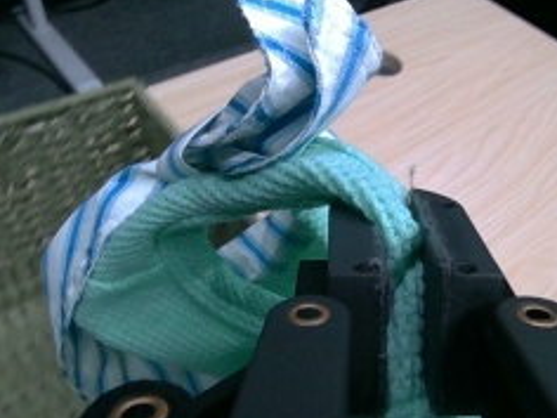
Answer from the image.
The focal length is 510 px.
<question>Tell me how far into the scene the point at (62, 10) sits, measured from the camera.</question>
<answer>173.9 centimeters</answer>
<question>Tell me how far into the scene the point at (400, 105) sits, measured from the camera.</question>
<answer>51.1 centimeters</answer>
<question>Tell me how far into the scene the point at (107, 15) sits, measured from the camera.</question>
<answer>174.6 centimeters</answer>
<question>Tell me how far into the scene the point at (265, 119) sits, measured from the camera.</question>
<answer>10.8 centimeters</answer>
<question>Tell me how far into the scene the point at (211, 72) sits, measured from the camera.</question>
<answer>52.2 centimeters</answer>
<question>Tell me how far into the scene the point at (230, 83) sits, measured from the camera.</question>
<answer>51.2 centimeters</answer>
